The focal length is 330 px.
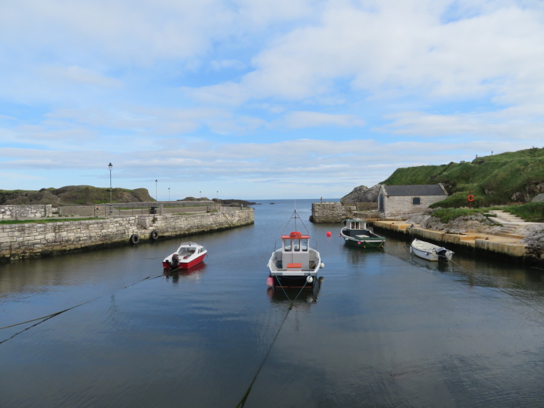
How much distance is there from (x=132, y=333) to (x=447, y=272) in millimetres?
18948

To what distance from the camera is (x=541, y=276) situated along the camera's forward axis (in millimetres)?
18703

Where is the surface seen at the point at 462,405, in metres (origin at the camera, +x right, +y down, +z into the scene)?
(4.55, 4.83, 7.84)

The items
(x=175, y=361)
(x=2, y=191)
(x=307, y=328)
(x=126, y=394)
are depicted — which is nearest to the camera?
(x=126, y=394)

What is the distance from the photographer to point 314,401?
8.06 meters

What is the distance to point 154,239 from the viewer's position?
1449 inches

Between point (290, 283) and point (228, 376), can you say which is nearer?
point (228, 376)

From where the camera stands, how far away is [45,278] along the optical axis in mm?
20141

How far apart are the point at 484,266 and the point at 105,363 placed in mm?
22762

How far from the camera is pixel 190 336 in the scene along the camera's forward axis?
1165cm

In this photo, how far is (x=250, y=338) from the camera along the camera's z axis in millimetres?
11648

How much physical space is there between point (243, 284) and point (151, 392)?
10569mm

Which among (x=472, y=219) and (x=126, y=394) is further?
(x=472, y=219)

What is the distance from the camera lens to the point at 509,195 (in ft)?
143

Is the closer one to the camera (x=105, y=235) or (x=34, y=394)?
(x=34, y=394)

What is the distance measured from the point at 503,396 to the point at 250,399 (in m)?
6.35

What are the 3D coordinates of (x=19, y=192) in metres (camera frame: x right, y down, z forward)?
(-44.86, -2.10, 58.19)

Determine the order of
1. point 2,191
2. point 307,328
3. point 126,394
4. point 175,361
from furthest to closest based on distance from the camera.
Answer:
1. point 2,191
2. point 307,328
3. point 175,361
4. point 126,394

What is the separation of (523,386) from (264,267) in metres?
16.9

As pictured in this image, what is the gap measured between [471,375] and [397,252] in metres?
21.6

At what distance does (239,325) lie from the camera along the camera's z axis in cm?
1273

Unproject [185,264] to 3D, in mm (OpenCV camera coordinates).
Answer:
(-5958, 4178, 22609)

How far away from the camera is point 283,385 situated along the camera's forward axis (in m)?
8.76
